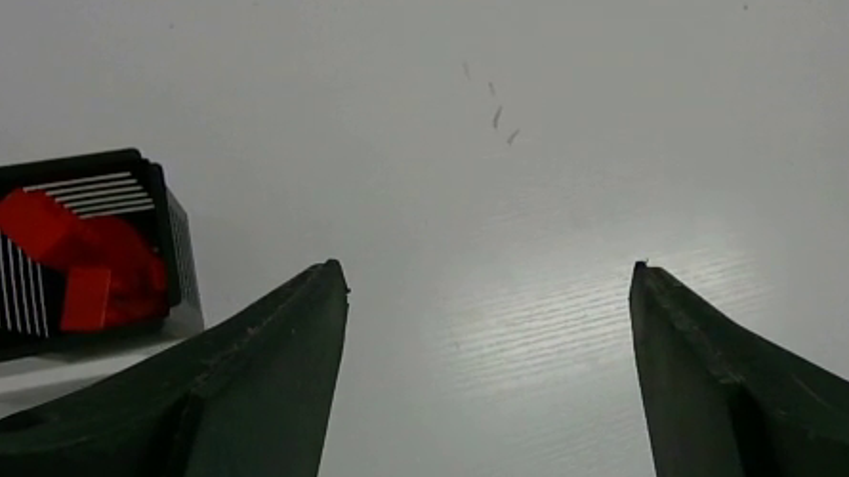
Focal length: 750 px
The left/right displacement of the black bin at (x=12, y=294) relative to the tool tip is 23.3 cm to the left.
Along where the gripper points, the separation between its tips and the black bin is 10.9 cm.
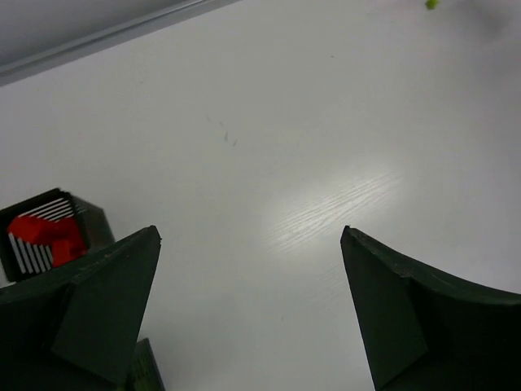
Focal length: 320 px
The left/right displacement of the black bin at (x=24, y=260) relative to the tool tip is 25.4 cm to the left.
Along where the gripper points, the separation between its tips and the black bin at (x=24, y=260) is 8.9 cm.
